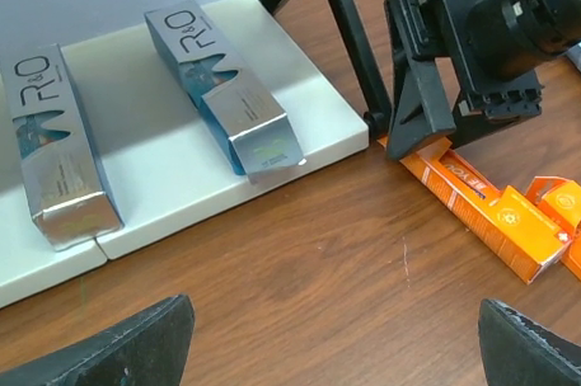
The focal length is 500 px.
Right or left: which direction should I push the metallic toothpaste box at x=71, y=207 to close its gap with the photo's centre line?
(A) left
(B) right
-> B
Which way should a virtual pan shift the view, right or left, so that the metallic toothpaste box at x=71, y=207 drifts toward the centre?
(A) right
(B) left
-> B
